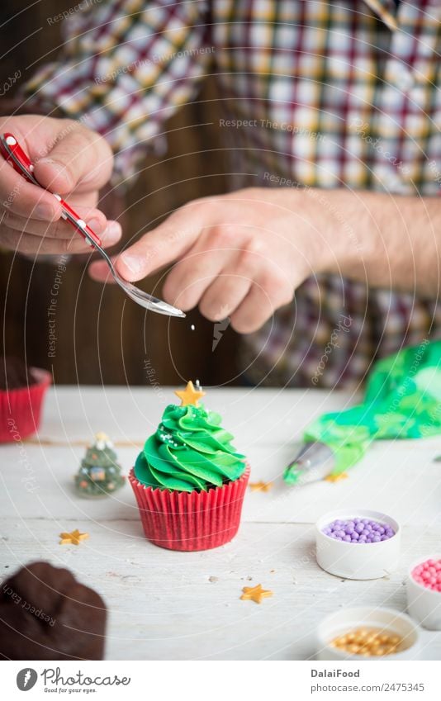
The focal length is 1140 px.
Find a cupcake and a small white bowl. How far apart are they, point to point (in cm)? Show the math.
Cupcake: pixel (190, 478), depth ~ 69.4 cm
Small white bowl: pixel (369, 622), depth ~ 61.7 cm
Gap in the image plane ~ 12.0 cm
Depth gap = 69.4 - 61.7 = 7.7 cm
Distance = sqrt(gap in the image plane**2 + depth gap**2) = sqrt(12.0**2 + 7.7**2) = 14.3 cm
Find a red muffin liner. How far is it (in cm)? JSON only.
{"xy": [191, 514], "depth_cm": 69.2}
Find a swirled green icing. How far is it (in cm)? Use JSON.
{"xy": [188, 452], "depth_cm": 69.7}
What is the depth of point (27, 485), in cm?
77.2
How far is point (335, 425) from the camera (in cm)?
81.3
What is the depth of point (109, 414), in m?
0.916
